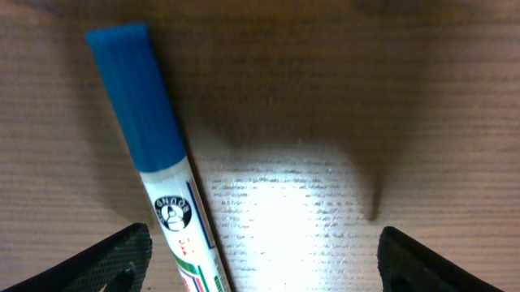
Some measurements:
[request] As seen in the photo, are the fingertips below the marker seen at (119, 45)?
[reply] Yes.
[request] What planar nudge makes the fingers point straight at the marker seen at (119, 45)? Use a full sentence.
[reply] The in-plane displacement between the gripper axis and the marker amounts to 0.033 metres left and 0.066 metres up.
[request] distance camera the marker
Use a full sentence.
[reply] In this image, the depth of the marker is roughly 0.063 metres.
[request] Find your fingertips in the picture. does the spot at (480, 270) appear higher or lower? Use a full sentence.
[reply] In the picture, the spot at (480, 270) appears lower than the fingertips.
